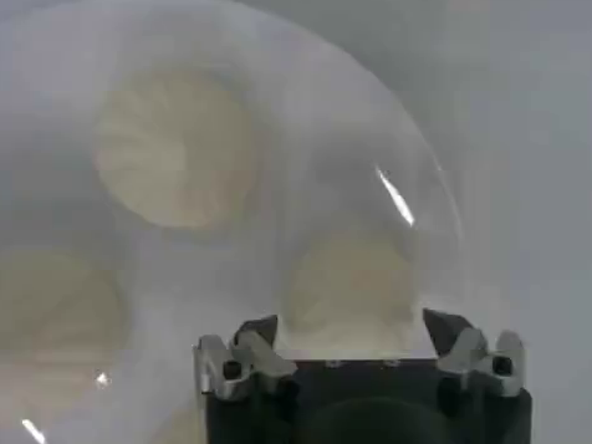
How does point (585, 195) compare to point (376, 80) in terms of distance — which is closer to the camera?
point (376, 80)

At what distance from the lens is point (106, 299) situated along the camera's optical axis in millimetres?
218

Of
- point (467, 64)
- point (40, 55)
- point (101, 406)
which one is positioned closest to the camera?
point (40, 55)

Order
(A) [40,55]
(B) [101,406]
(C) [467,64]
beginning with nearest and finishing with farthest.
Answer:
(A) [40,55] < (B) [101,406] < (C) [467,64]

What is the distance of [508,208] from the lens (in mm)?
274

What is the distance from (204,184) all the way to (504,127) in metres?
0.206

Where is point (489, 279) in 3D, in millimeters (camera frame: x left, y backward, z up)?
(-135, -270, -40)

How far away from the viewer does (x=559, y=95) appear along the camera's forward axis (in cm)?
28.3

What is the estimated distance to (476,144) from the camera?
0.268 meters

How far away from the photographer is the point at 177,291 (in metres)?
0.226

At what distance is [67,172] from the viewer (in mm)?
212

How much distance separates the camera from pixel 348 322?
0.238 metres

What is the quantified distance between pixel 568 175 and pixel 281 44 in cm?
23.1

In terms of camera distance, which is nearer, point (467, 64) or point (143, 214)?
point (143, 214)

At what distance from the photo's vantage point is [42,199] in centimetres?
21.0

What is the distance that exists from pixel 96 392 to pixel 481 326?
0.779 feet

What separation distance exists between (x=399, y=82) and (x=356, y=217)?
92mm

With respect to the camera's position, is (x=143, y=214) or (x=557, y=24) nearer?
(x=143, y=214)

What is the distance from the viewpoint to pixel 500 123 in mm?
272

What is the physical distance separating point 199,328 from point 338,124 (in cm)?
13.8

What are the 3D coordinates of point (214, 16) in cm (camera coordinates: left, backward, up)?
(4.0, -20.7, 10.3)

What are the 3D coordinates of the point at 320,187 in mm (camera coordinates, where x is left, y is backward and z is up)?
(-15, -240, 20)

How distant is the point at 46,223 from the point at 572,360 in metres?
0.359
